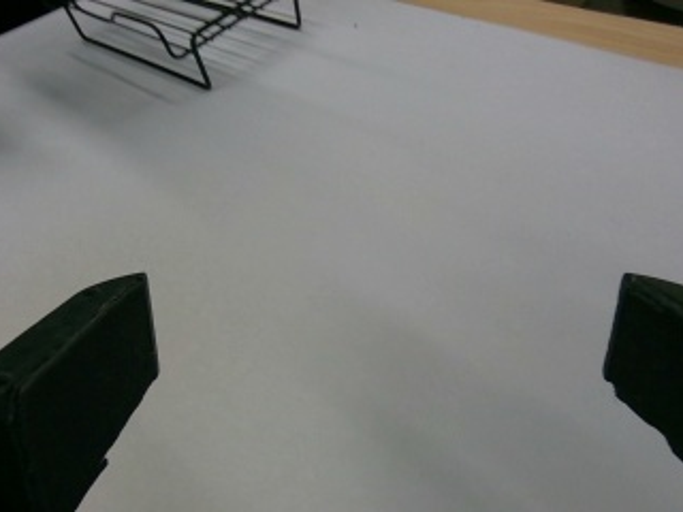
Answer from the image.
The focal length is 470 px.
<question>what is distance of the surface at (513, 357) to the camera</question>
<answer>It's about 7.6 in away.</answer>
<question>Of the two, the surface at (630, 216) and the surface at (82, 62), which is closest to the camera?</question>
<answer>It looks like the surface at (630, 216) is nearer.</answer>
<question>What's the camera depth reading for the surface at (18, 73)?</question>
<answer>I'd say 16.7 in.</answer>
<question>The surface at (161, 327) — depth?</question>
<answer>It's 8.8 in away.</answer>
